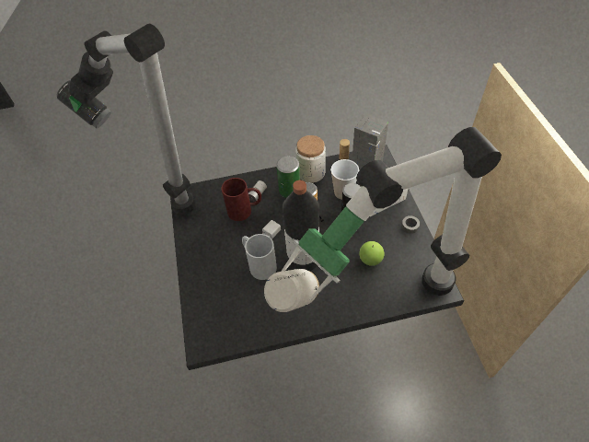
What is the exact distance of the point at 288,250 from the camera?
124.3 cm

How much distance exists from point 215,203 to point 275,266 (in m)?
0.307

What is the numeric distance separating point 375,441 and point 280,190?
103.0 centimetres

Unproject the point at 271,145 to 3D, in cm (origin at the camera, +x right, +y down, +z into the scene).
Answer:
(-13.4, -42.8, 271.8)

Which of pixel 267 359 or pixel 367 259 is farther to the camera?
pixel 267 359

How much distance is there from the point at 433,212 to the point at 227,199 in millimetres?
1376

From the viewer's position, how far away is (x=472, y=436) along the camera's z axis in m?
1.768

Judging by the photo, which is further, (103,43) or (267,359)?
(267,359)

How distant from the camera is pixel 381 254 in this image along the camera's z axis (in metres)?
1.262

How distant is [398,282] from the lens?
4.153ft

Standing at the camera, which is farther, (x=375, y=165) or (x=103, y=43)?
(x=103, y=43)

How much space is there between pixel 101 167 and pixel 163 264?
2.604 feet

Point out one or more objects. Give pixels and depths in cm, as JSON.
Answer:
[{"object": "mug", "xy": [260, 249], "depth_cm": 129.4}, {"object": "can", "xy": [287, 174], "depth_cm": 136.0}, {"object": "cup", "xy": [343, 172], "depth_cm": 143.2}, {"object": "box", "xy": [369, 140], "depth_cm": 133.7}]

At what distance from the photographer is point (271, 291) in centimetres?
90.6

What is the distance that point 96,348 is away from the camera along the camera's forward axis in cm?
203.6

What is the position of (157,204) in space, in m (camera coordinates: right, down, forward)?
(-0.715, -0.084, 2.494)

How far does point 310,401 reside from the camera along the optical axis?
186.9 cm

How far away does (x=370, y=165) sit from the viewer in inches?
34.96
